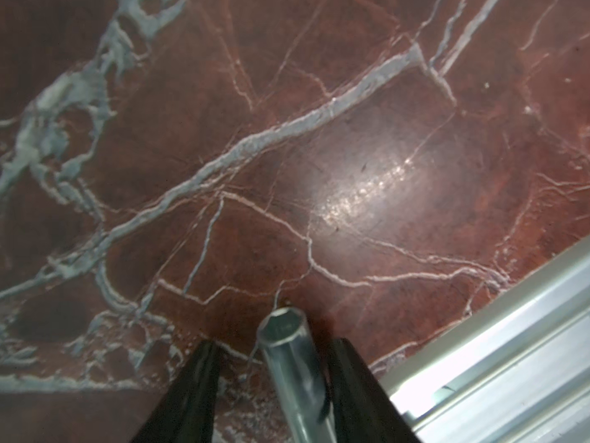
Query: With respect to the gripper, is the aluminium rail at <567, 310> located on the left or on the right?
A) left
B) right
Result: B
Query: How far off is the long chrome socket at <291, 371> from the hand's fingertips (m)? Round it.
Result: 0.01 m
